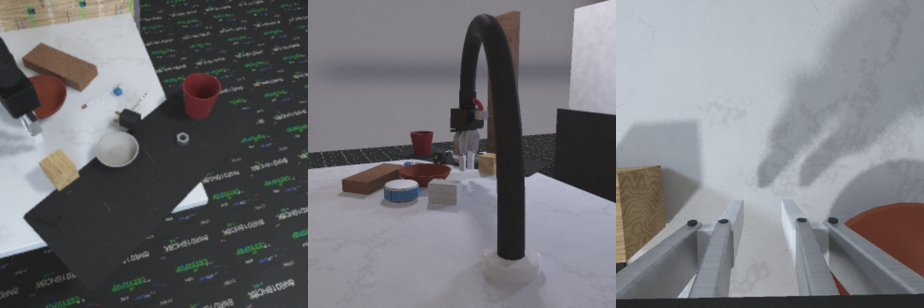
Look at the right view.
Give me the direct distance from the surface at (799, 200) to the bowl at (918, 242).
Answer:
I'd say 11 cm.
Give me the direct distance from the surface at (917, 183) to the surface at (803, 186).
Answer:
I'd say 10 cm.
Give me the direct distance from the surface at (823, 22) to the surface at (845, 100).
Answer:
I'd say 7 cm.
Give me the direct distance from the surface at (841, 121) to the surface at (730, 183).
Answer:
I'd say 11 cm.
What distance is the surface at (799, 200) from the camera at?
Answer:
It's about 18 cm away.
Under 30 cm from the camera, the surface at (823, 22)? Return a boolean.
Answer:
true
